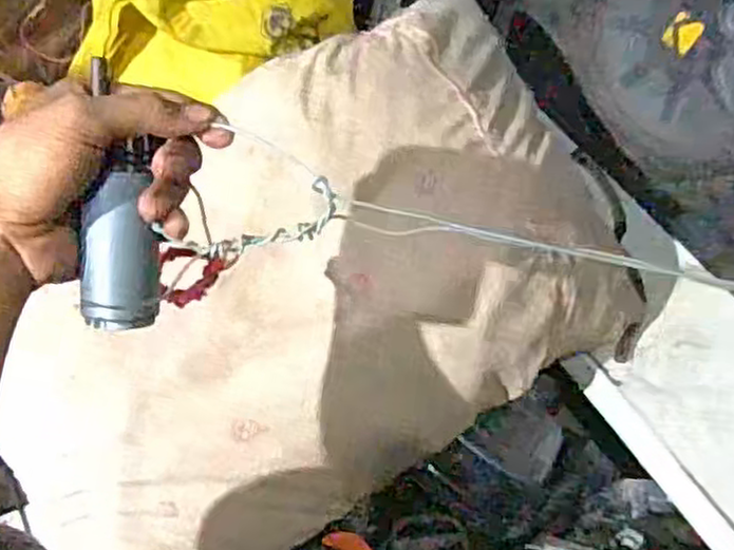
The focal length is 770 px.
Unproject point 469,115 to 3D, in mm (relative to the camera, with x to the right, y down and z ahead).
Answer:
(80, -128, 645)

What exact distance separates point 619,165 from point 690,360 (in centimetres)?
21.8

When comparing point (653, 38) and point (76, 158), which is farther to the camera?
point (653, 38)

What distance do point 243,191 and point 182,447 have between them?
0.201 meters

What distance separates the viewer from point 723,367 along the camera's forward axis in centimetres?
77.4

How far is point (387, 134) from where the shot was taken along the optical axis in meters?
0.614

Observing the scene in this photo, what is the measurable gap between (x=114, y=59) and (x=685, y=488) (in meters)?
0.617

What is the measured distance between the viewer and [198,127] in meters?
0.341

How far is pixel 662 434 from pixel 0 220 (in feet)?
1.976

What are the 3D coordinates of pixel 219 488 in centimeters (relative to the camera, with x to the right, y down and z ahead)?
(-11.5, 16.4, 57.9)

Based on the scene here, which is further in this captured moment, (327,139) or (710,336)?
(710,336)

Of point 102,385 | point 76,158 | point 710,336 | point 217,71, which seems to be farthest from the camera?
point 710,336

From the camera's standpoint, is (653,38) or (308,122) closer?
(308,122)

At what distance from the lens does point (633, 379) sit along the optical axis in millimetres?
746

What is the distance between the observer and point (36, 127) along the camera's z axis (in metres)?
0.305

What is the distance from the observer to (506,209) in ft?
2.080

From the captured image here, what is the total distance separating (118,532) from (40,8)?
0.555m

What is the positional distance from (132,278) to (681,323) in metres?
0.614

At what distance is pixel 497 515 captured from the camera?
0.710 m

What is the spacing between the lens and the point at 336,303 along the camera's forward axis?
1.880 ft

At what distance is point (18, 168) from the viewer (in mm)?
304

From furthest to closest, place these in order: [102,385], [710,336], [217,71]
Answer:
[710,336] → [217,71] → [102,385]

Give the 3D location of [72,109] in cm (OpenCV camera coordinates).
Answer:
(-12.2, -6.9, 30.8)
